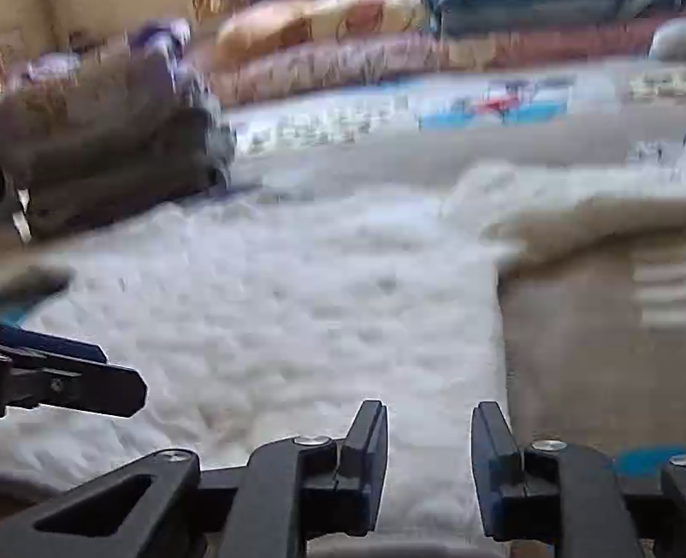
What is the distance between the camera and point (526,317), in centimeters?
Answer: 26
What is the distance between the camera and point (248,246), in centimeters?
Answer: 41
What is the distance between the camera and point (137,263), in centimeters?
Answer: 43
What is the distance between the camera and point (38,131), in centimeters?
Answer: 62
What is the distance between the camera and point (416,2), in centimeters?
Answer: 139
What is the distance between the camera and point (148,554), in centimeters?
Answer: 7
